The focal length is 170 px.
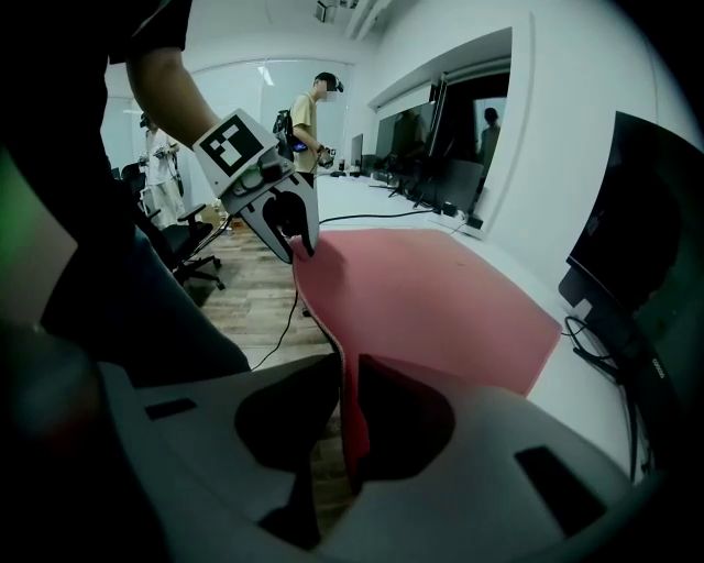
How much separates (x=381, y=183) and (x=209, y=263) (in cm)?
178.4

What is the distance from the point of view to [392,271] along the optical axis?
9.68 inches

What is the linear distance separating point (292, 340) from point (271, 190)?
0.93 m

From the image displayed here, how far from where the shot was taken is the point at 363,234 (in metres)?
0.35

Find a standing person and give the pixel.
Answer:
(308,116)

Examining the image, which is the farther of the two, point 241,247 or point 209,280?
point 241,247

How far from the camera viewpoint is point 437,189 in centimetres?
72.6

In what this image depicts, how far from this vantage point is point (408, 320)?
0.17 m

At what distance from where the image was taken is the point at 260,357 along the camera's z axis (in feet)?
2.64

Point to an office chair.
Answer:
[194, 242]

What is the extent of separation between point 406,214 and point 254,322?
1.07 meters

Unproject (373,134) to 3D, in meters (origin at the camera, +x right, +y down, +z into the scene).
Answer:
(0.333, -2.072, 2.003)

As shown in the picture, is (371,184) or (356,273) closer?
(356,273)

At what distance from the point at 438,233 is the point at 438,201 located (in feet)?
1.40

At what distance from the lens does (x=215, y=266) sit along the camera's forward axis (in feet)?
4.38

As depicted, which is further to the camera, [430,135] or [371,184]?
[371,184]

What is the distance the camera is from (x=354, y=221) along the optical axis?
0.42m

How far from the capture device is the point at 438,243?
1.232 ft

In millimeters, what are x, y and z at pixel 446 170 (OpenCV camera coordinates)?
(451, -494, 647)
